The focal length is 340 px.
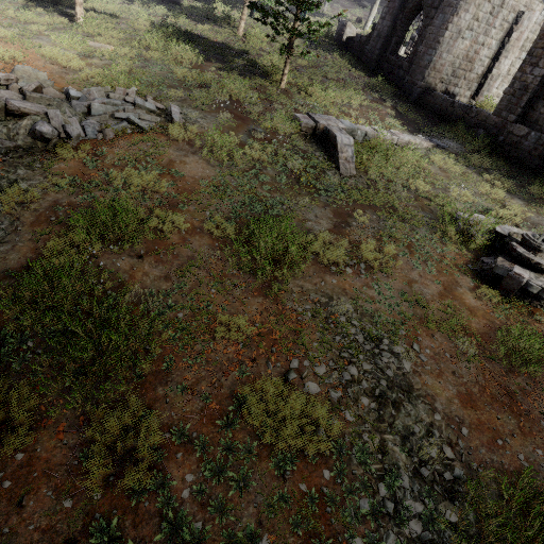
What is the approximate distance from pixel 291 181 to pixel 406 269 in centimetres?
442

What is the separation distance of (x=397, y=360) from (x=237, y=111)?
1057cm

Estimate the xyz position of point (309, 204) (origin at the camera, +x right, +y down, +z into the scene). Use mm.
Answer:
(1147, -2072, 10150)

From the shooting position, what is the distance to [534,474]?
556 centimetres

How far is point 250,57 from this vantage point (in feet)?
60.2

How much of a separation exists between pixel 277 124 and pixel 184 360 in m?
9.58

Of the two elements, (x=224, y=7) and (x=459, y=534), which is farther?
(x=224, y=7)

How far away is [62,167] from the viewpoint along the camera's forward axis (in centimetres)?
851

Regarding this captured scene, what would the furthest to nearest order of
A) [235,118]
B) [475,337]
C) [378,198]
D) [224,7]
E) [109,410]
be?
1. [224,7]
2. [235,118]
3. [378,198]
4. [475,337]
5. [109,410]

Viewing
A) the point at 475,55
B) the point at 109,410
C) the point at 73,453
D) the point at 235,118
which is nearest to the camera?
the point at 73,453

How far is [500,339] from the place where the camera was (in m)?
7.47

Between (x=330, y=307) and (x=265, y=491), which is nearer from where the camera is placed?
(x=265, y=491)

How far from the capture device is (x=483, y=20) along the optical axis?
18.2 metres

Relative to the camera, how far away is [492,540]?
4.46 metres

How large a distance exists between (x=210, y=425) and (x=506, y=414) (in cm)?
515

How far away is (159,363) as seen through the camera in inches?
230

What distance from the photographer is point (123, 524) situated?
4.36m

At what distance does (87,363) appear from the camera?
5397 mm

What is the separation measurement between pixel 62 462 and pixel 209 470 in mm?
1922

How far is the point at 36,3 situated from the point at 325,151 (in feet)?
59.9

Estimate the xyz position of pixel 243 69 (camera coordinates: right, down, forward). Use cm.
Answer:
(-143, -1041, 1669)

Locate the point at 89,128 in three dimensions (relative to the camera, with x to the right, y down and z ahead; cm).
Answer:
(-530, -422, 963)
